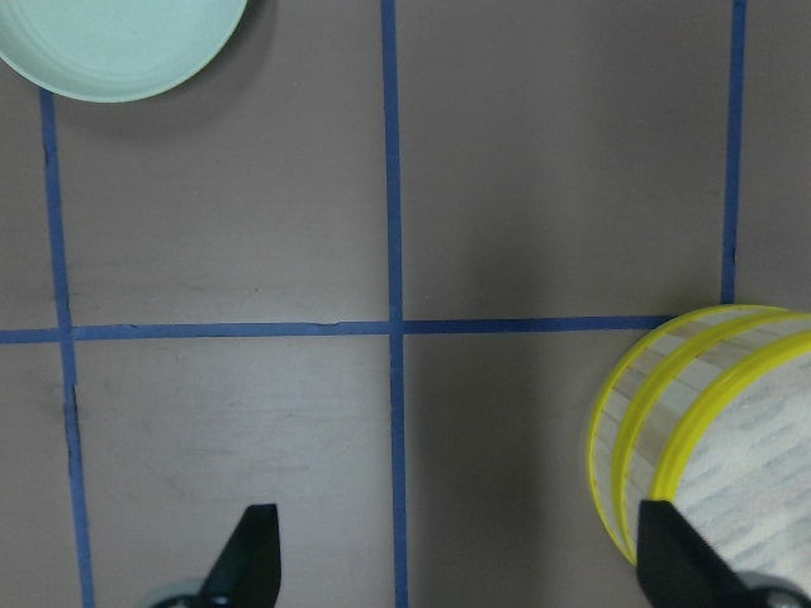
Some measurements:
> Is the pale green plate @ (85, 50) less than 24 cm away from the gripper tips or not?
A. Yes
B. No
B
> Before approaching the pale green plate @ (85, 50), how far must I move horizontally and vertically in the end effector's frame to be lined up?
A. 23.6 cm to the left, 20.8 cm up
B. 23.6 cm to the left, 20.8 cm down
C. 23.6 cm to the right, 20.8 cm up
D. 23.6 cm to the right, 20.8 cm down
A
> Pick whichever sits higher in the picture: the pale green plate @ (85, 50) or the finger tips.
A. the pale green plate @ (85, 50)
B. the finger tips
A
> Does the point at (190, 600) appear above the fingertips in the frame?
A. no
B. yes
A
